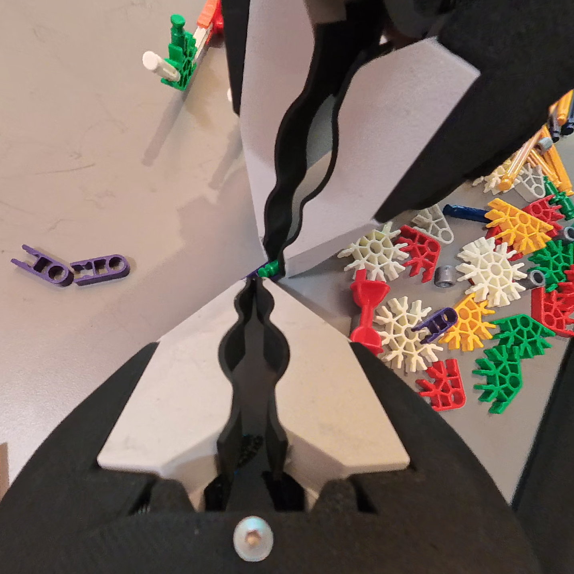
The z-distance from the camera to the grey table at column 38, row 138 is 6.0 in.
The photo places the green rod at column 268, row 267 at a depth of 6.1 in.
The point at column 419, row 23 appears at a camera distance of 3.7 in.
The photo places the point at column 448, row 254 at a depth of 7.7 in.
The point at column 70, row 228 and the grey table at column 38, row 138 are 2.0 in apart.
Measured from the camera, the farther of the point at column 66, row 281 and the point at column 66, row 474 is the point at column 66, row 281.
